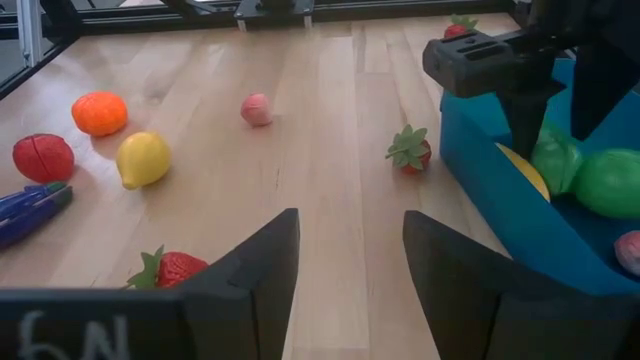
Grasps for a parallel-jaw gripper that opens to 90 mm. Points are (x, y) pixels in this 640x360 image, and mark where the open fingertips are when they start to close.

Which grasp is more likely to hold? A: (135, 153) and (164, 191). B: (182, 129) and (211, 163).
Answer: A

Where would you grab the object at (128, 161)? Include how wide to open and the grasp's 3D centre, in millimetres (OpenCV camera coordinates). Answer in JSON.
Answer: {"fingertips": [[113, 193], [182, 150]], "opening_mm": 71, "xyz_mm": [-158, -7, 301]}

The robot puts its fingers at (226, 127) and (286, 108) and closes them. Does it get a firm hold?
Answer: Yes

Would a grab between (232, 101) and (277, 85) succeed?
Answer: No

